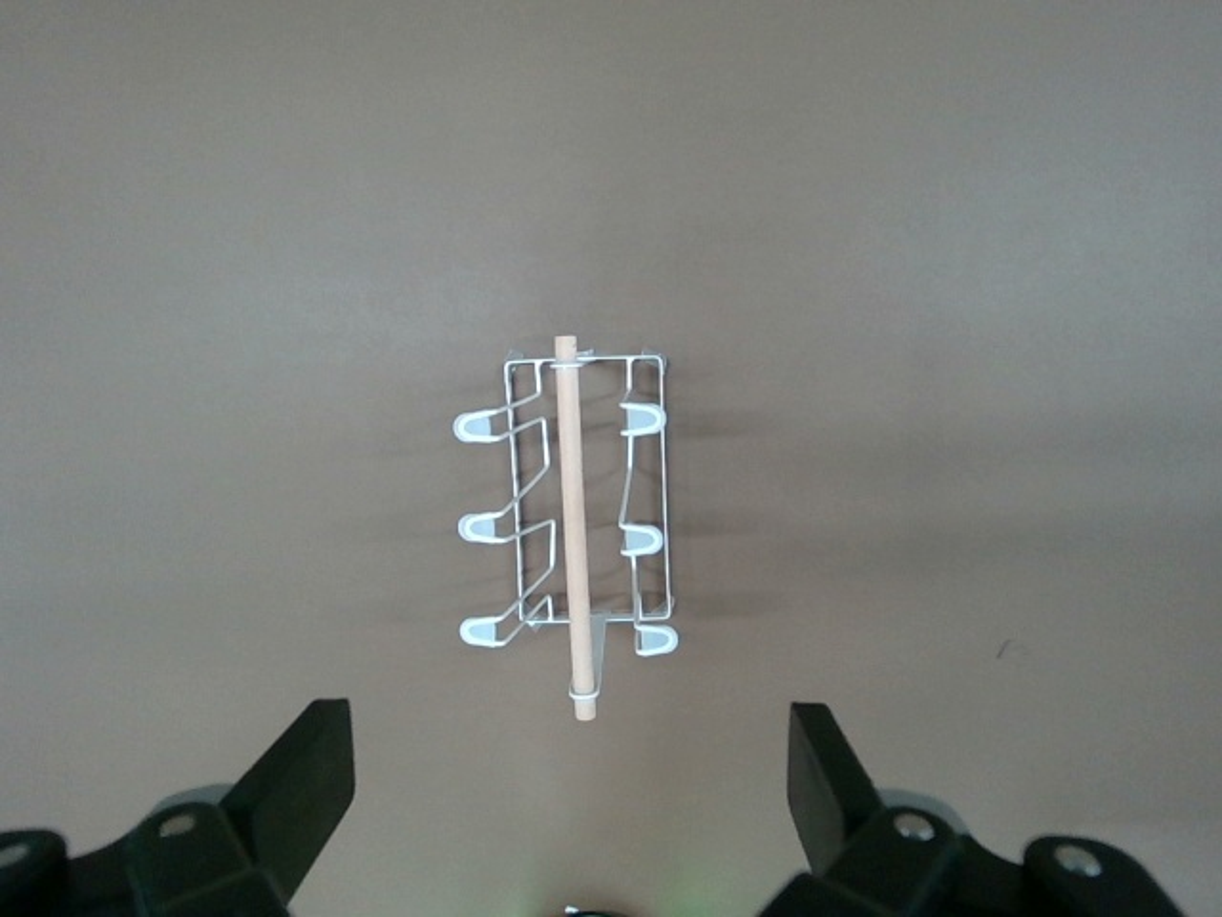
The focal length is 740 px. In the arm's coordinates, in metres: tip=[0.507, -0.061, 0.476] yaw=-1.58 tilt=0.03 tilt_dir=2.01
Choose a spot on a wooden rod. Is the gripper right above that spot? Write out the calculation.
Wooden rod: pixel (566, 344)
Spot straight below the gripper: (622, 482)
Error right in the picture: about -0.028 m
Error up in the picture: about 0.107 m
Picture right, in the arm's axes = (cos(yaw), sin(yaw)) = (cos(-1.58), sin(-1.58)) = (-0.009, -1.000)
Picture up, in the arm's axes = (-sin(yaw), cos(yaw)) = (1.000, -0.009)
Move = error right * picture right + error up * picture up = -0.028 * (-0.009, -1.000) + 0.107 * (1.000, -0.009) = (0.107, 0.027) m
Target = tip + move = (0.507, -0.061) + (0.107, 0.027) = (0.614, -0.034) m
Length of the move = sqrt(0.107^2 + 0.027^2) = 0.110 m
Lined up (within 0.02 m)? 0.110 >= 0.02, so no
